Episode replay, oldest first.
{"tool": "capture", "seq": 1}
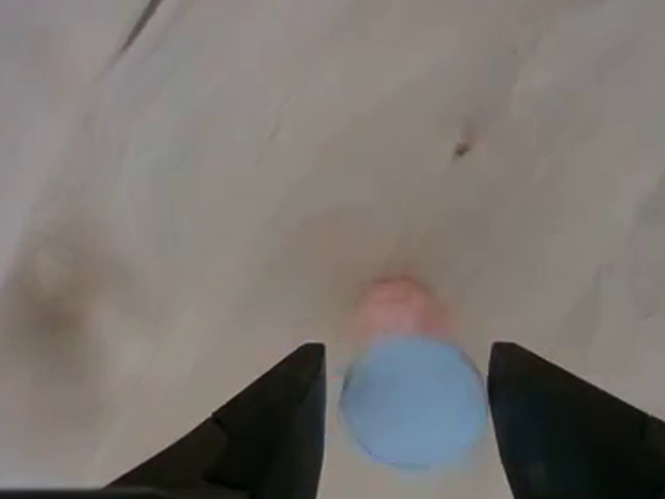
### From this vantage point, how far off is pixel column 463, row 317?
16.3 centimeters.

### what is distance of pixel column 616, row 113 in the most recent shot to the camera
15.2 centimeters.

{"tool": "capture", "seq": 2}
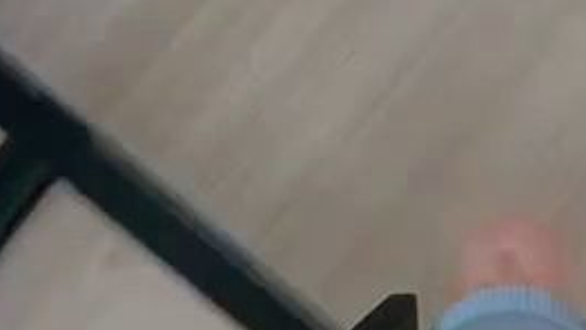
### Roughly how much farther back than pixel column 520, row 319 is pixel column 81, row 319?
26.2 centimeters.

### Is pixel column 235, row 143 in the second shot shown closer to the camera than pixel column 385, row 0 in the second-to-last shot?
No.

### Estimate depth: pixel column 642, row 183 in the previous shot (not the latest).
15.5 centimeters.

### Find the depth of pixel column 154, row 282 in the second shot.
33.9 centimeters.

